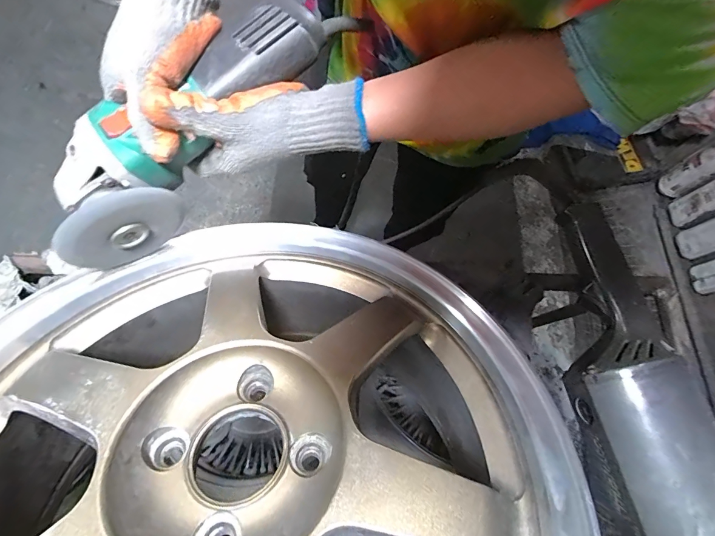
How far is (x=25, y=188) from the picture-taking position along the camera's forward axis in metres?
1.134

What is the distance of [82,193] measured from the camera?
0.282 metres

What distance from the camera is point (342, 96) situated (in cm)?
29.4

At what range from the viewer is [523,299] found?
0.380m

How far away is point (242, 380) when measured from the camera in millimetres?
295

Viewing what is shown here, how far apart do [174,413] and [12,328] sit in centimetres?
14.9

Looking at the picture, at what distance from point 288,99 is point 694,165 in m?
1.323

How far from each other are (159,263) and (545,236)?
3.806 ft

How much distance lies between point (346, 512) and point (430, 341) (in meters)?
0.154

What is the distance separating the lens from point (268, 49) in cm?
28.4

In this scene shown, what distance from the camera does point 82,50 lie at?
49.60 inches

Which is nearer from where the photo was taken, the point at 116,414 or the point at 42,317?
the point at 116,414

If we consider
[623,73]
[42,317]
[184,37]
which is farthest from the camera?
[42,317]

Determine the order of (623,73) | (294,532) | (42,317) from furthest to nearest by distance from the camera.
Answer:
(42,317) → (623,73) → (294,532)

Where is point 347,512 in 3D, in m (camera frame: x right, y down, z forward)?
(-0.006, 0.137, 0.206)

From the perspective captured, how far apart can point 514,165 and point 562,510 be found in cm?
38.6

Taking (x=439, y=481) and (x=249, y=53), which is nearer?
(x=439, y=481)

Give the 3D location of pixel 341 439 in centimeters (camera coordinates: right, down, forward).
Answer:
(-1.1, 11.3, 24.1)

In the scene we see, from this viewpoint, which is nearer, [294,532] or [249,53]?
[294,532]

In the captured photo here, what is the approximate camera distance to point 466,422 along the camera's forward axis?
0.982ft

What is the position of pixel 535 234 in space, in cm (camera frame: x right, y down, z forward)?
(58.6, -11.3, 119.4)

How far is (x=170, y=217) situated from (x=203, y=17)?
6.35 inches

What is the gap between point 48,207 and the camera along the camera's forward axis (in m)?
1.118
